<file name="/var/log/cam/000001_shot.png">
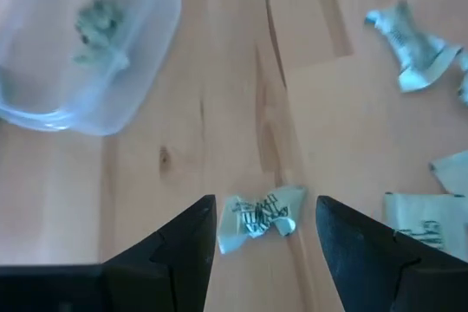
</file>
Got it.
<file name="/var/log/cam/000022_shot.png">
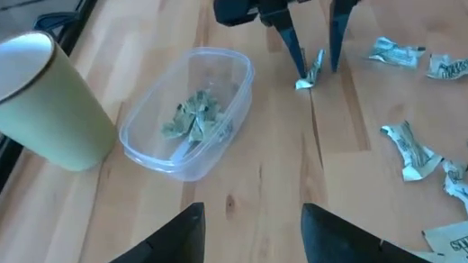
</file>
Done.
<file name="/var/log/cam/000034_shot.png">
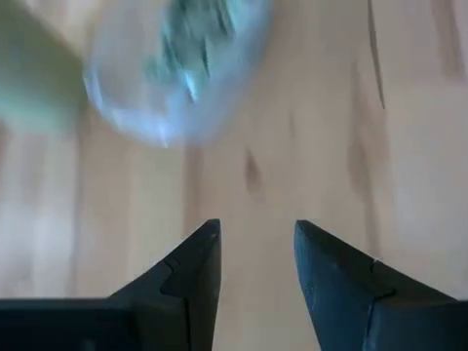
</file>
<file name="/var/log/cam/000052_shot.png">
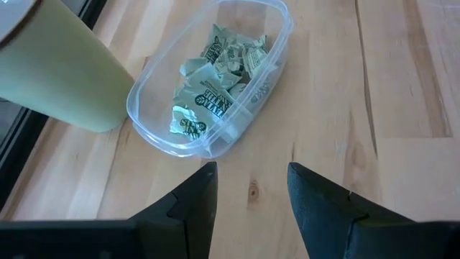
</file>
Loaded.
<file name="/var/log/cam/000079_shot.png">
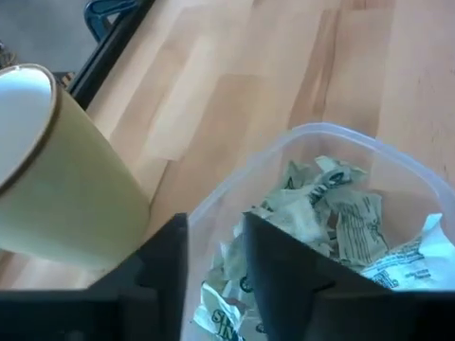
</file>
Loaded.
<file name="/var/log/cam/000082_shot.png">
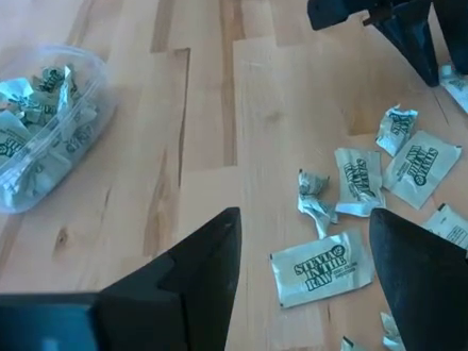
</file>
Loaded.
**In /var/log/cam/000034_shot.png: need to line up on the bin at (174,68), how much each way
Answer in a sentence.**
Shift it 48 mm left and 53 mm up.

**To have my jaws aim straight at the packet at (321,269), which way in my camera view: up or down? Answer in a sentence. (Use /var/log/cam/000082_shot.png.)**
It has to go down to point at the packet at (321,269).

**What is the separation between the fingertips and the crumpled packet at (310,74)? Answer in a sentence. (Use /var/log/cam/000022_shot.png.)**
I'd put it at 245 mm.

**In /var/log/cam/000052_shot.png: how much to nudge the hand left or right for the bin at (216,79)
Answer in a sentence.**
My estimate is 22 mm left.

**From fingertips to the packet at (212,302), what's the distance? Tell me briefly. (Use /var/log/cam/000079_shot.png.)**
roughly 79 mm

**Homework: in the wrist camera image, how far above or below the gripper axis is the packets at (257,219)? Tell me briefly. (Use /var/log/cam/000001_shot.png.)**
Just 22 mm down.

